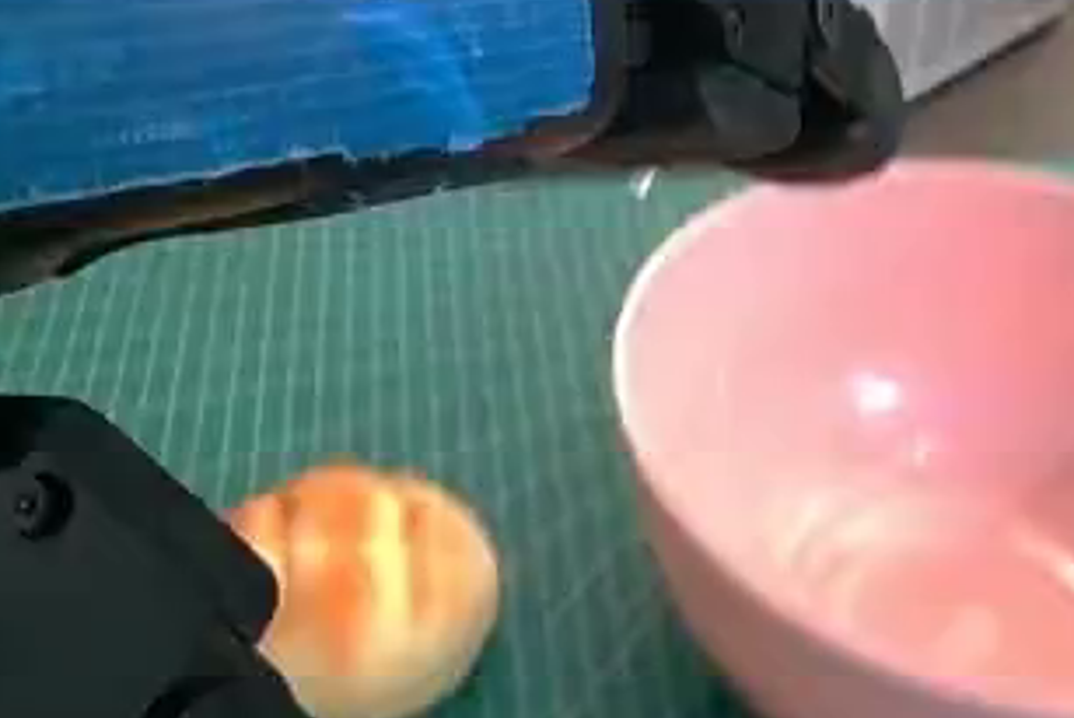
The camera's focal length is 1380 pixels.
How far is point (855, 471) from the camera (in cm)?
41.4
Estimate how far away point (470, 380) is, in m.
0.474
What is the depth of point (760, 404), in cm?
39.3
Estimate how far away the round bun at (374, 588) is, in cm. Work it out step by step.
True size ≈ 6.9 cm
Opposite edges: (318, 468), (430, 706)
Size in the image = √((430 − 318)² + (706 − 468)²) = 263 px
Depth = focal length × true size ÷ size in the image = 1380 × 6.9 ÷ 263 = 36.2 cm
